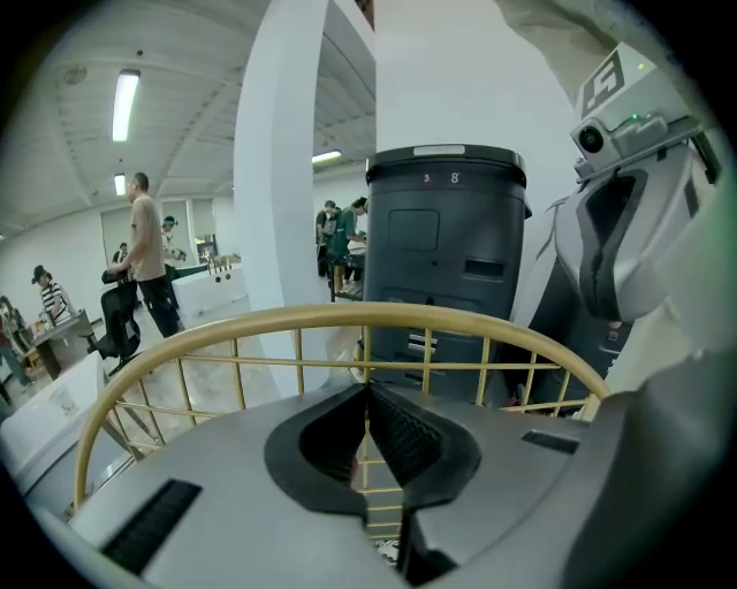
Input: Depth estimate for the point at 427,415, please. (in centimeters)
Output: 6.4
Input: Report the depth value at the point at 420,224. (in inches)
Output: 19.2
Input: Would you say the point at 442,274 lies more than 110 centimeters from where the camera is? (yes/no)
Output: No
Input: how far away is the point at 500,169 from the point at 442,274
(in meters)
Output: 0.348
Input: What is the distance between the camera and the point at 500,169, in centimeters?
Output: 34.2
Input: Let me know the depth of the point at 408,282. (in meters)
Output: 0.568
